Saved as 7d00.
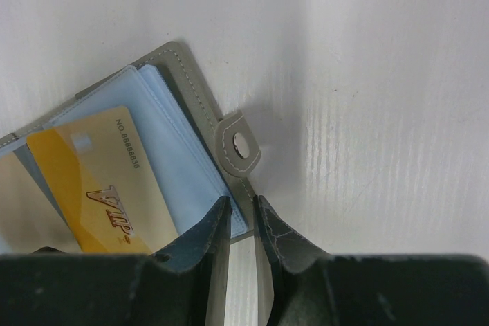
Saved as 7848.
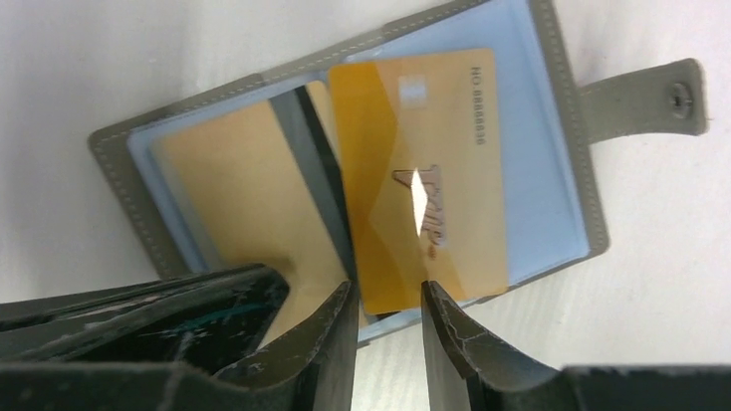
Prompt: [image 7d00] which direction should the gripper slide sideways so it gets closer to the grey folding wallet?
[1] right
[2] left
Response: [2]

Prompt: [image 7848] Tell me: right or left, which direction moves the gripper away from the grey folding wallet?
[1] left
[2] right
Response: [1]

